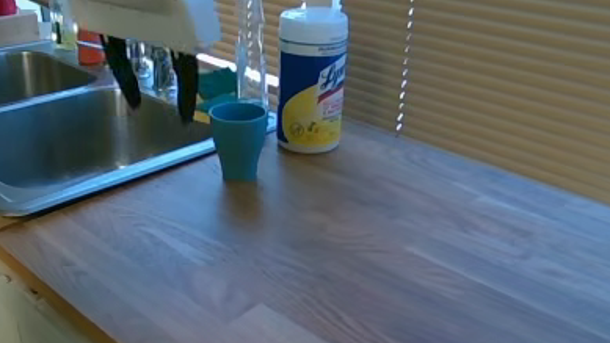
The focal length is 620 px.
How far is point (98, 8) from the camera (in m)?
0.675
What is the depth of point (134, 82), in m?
0.747
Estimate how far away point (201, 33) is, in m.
0.611
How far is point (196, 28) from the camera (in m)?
0.605
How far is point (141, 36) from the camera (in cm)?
65.9
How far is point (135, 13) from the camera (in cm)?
64.4
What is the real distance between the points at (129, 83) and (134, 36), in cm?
8.3
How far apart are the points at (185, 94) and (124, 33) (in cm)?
9.2
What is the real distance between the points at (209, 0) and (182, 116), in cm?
14.3
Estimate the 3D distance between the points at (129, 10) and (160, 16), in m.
0.045
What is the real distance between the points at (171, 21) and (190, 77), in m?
0.074
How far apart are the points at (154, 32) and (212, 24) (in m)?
0.067
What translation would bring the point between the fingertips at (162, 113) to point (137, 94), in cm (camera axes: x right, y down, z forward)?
-3.3, -2.6, 1.2
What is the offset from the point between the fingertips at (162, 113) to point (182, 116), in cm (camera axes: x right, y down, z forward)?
3.0, 1.1, -3.7
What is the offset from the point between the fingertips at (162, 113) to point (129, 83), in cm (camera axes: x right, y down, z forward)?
-3.9, -3.5, -0.5
